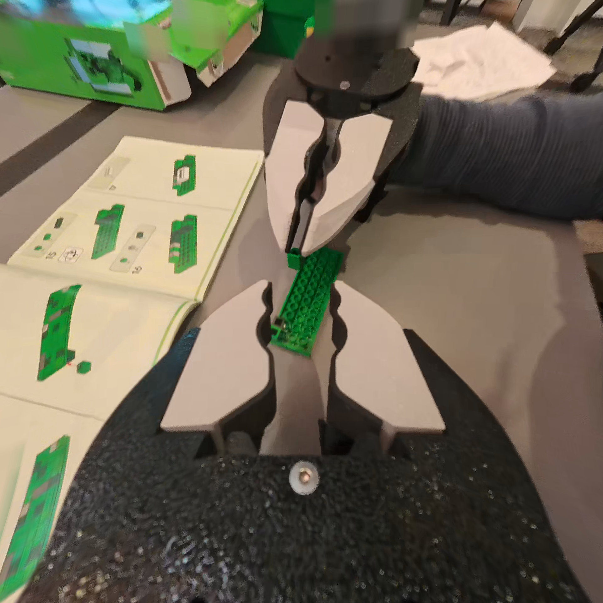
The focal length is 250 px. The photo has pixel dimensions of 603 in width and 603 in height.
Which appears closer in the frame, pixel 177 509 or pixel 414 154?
pixel 177 509

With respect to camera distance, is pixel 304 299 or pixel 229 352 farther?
pixel 304 299

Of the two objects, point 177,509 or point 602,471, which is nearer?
point 177,509

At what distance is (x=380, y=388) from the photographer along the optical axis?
0.072m

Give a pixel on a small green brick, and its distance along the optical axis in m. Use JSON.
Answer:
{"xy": [293, 261], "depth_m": 0.148}

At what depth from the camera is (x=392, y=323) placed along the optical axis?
3.84 inches

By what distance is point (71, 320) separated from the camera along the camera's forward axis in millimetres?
178

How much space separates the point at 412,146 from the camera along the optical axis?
217 mm

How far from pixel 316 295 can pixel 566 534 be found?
0.650 ft

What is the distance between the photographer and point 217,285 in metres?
0.213

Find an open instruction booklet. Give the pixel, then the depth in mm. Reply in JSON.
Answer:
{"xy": [130, 228], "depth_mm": 240}

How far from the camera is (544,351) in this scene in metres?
0.188

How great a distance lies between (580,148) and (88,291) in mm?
410

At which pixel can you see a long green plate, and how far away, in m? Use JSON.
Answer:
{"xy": [303, 313], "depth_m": 0.197}

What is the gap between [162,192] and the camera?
0.874 feet

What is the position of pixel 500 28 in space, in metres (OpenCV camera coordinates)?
(0.334, -0.459, 0.426)

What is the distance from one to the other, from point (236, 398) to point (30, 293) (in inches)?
8.58

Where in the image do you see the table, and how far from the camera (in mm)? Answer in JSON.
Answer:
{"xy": [440, 310], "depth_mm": 204}

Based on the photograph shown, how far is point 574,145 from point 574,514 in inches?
10.56

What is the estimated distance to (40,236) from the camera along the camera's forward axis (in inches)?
9.22

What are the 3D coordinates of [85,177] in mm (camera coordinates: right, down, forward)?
(-238, -137, 279)
